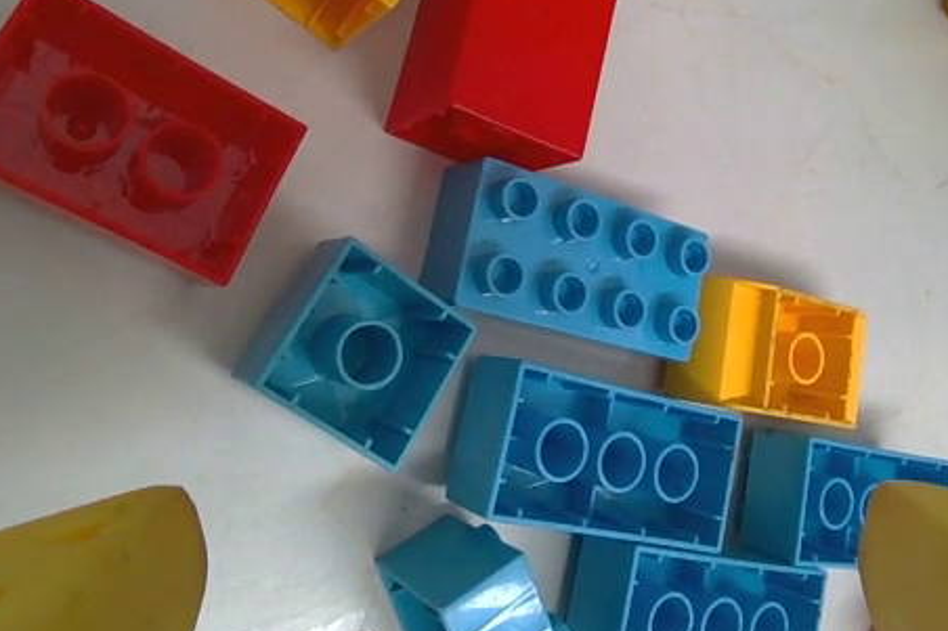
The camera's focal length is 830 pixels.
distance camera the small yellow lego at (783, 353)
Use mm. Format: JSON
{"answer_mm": 209}

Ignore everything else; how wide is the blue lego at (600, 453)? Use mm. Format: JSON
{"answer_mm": 31}

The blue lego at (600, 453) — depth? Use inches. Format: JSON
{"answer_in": 6.9}

